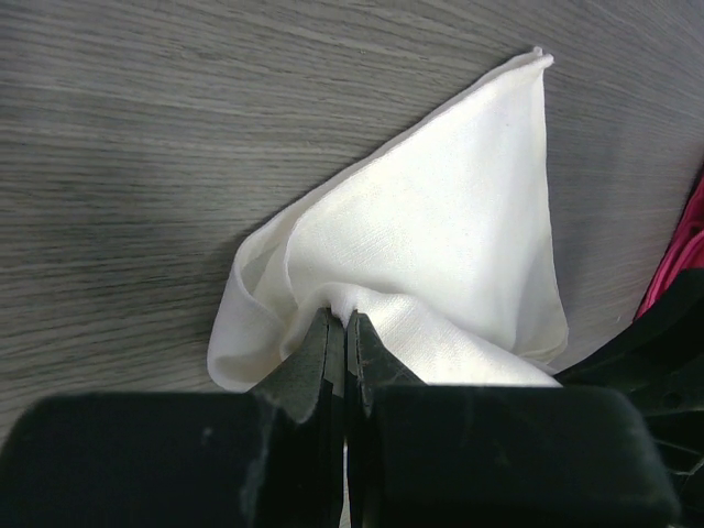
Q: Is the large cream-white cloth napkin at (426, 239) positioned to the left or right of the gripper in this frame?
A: right
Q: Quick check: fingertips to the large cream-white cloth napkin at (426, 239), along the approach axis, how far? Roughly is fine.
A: about 5 cm
